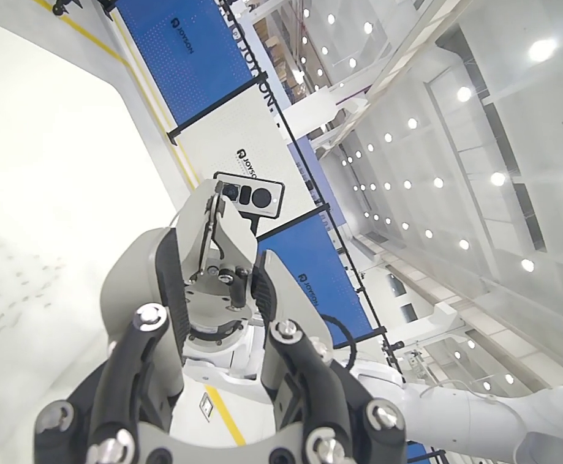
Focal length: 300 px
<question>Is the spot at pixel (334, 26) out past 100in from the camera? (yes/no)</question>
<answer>yes</answer>
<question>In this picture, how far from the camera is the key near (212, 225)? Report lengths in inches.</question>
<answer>I'd say 5.9in.</answer>
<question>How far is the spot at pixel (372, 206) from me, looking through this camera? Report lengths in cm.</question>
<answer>Estimated at 745.3cm.</answer>
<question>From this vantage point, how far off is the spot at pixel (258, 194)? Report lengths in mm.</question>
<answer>That's 269mm.</answer>
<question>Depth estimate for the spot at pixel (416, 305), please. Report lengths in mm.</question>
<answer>The spot at pixel (416, 305) sits about 6675mm away.</answer>
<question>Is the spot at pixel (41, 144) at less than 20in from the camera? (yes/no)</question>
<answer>yes</answer>
